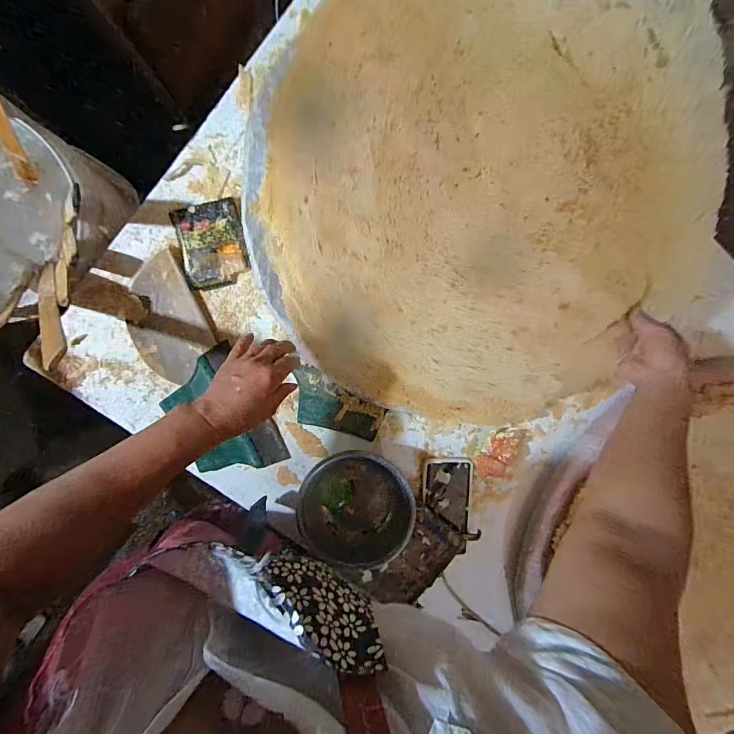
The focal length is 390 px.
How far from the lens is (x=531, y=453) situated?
644 mm

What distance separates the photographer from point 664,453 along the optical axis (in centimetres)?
43.2

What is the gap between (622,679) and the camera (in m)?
0.22

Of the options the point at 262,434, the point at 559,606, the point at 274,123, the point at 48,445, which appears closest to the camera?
the point at 559,606

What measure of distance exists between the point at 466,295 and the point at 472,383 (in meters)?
0.12

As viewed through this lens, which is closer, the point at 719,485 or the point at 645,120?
the point at 645,120

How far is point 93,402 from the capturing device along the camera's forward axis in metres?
0.57

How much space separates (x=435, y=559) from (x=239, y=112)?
0.72 m

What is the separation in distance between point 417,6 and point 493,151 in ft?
0.68

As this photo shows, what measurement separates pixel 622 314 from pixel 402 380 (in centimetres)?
30.0

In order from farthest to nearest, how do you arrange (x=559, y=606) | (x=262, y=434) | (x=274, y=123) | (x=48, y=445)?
(x=48, y=445) > (x=262, y=434) > (x=274, y=123) > (x=559, y=606)

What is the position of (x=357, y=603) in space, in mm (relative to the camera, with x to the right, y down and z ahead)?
(-7, 179, 298)

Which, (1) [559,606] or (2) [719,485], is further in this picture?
(2) [719,485]

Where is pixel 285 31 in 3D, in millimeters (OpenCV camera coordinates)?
(-110, -457, 535)

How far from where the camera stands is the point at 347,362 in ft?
1.89

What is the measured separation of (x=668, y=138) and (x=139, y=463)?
76.5cm

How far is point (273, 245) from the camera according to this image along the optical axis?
0.55 meters

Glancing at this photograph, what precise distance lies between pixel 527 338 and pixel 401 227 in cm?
23.2

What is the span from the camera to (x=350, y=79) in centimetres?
51.9

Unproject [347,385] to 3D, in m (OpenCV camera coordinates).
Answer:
(-0.029, 0.028, 0.588)

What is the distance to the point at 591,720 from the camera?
0.19 metres

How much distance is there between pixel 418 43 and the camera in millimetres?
527

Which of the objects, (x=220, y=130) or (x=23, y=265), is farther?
(x=23, y=265)
